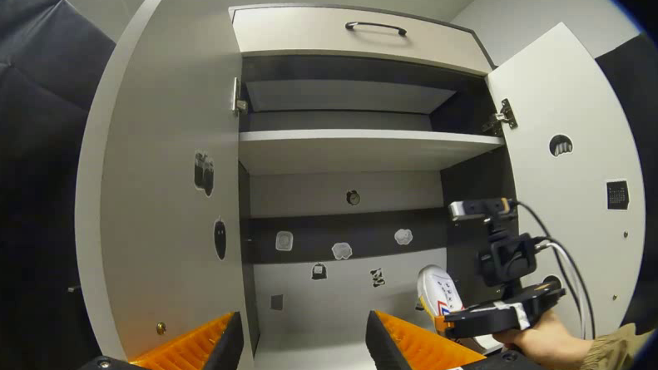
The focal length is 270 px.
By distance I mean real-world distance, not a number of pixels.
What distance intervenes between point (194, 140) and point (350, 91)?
1.518ft

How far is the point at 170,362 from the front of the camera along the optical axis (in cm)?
7.1

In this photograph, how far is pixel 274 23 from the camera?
0.404m

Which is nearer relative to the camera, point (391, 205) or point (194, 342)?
point (194, 342)

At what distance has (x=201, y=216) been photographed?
0.180m

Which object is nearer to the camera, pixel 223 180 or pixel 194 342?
pixel 194 342

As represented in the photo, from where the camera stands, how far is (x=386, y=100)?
0.619 m

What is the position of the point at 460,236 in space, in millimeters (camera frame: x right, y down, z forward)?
(325, 137, 584)

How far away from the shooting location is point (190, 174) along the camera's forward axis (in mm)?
166

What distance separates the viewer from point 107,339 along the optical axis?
0.057m

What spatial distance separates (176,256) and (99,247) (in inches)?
2.65

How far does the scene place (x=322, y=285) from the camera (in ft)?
1.880

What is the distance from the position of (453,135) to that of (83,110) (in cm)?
82.4

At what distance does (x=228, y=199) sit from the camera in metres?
0.267

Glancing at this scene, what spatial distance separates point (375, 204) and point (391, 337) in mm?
538

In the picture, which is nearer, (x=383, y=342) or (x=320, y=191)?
(x=383, y=342)

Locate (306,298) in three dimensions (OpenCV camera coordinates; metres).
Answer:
(-0.047, 0.298, 0.560)

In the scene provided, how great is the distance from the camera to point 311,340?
0.501 meters

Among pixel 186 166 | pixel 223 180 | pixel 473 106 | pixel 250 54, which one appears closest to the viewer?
pixel 186 166

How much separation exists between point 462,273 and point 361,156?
40.6 cm

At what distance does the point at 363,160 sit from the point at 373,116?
0.227 metres

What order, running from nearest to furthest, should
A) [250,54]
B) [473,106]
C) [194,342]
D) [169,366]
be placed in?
[169,366] < [194,342] < [250,54] < [473,106]

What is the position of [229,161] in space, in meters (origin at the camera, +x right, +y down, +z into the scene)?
(-0.111, -0.031, 0.281)
